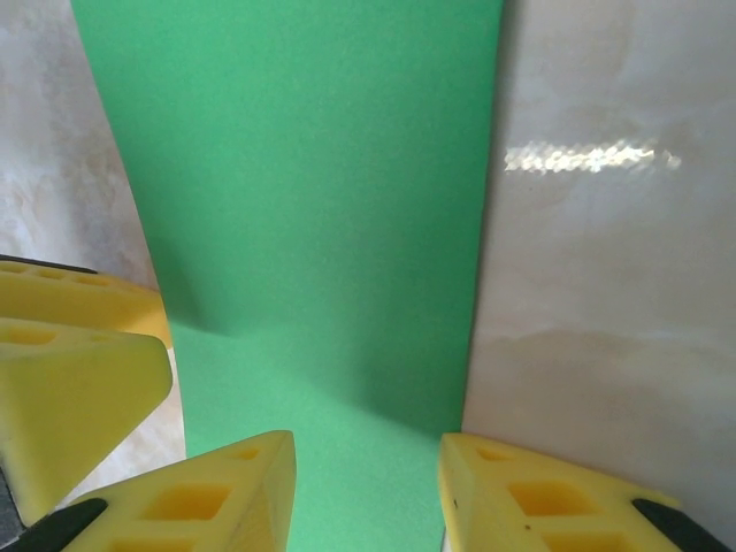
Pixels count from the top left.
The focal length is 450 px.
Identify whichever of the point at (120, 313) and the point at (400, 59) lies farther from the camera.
The point at (120, 313)
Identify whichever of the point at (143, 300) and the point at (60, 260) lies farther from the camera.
The point at (60, 260)
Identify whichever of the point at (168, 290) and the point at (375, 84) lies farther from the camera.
The point at (168, 290)
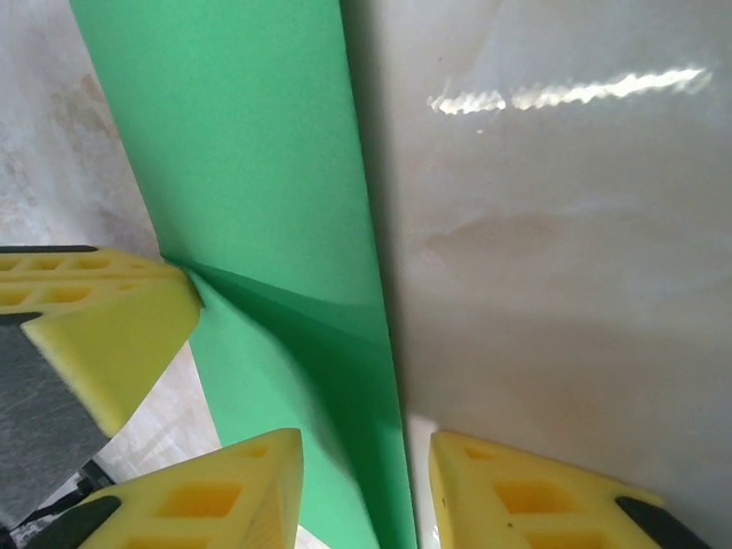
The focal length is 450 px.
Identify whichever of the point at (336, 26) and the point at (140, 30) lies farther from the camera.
The point at (140, 30)
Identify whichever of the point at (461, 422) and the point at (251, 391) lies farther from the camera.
The point at (251, 391)
